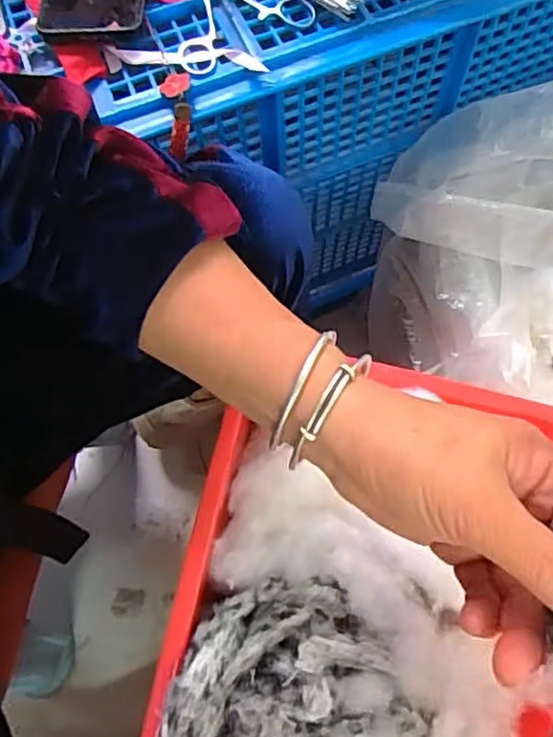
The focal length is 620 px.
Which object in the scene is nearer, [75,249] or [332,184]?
[75,249]

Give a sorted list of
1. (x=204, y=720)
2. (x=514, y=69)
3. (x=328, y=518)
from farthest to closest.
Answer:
(x=514, y=69) > (x=328, y=518) > (x=204, y=720)

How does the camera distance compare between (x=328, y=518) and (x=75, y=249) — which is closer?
(x=75, y=249)

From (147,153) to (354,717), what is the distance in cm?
37.3

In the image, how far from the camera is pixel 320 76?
436 millimetres

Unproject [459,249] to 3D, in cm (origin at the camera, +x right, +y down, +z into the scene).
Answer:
(16.4, -11.1, 54.5)

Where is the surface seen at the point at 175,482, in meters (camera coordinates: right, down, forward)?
(-0.135, 0.138, 0.864)

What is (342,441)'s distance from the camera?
0.28 metres

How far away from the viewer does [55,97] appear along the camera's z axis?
1.022ft

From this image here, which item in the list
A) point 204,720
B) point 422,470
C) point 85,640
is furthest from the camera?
point 85,640

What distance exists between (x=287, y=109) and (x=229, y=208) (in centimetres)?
18.6

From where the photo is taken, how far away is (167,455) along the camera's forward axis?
2.790 feet

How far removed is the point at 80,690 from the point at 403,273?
0.63m

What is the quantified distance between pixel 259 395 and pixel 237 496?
169 millimetres

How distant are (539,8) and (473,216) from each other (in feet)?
0.60

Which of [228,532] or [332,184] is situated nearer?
[228,532]

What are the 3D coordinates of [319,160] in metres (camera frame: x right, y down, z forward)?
(0.040, -0.199, 0.551)

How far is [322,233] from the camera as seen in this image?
2.264ft

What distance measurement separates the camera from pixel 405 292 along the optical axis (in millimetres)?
593

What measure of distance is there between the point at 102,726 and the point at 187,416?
13.96 inches

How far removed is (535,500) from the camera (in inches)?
10.71

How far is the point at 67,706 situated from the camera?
2.695ft

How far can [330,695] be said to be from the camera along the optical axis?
427 mm
